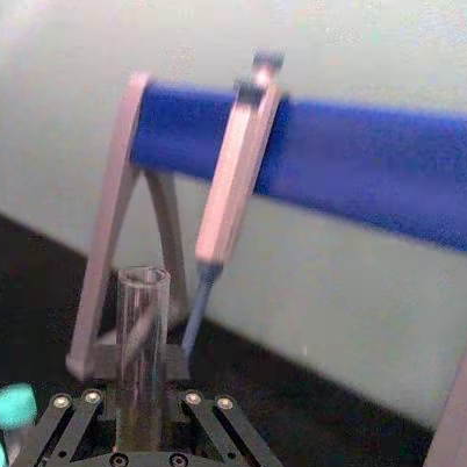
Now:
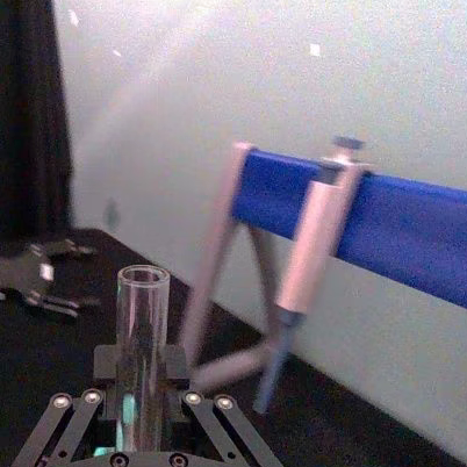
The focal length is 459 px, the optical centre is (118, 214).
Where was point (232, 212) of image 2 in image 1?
[132, 157]
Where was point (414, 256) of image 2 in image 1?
[343, 185]
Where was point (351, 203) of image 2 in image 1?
[270, 133]
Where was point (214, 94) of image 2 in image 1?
[98, 31]
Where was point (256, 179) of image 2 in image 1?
[159, 115]
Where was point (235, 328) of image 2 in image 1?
hidden
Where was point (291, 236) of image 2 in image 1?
[201, 177]
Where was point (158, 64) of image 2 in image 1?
out of view
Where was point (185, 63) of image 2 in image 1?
out of view
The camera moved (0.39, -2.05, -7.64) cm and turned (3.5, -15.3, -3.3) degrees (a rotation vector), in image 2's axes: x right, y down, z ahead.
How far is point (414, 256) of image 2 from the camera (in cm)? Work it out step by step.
Match in image 1: (343, 185)
Lens distortion: small
With the camera's turn undone = (343, 185) rotated by (-3.5, 15.3, 3.3) degrees = (523, 230)
Shift in x = 523 - 414 = 109 px
Pixels from centre = 523 - 118 = 405 px
Depth = (focal length * move right - pixels from centre * move ahead) / shift = (459 * 0.39 - 405 * (-7.64)) / 109 = (179.01 - (-3094.2)) / 109 = 3273.21 / 109 = 30.0 cm
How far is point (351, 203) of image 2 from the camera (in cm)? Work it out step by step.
Match in image 1: (270, 133)
Lens distortion: small
With the camera's turn undone = (270, 133) rotated by (-3.5, 15.3, 3.3) degrees = (425, 166)
Shift in x = 425 - 351 = 74 px
Pixels from centre = 425 - 118 = 307 px
Depth = (focal length * move right - pixels from centre * move ahead) / shift = (459 * 0.39 - 307 * (-7.64)) / 74 = (179.01 - (-2345.48)) / 74 = 2524.49 / 74 = 34.1 cm
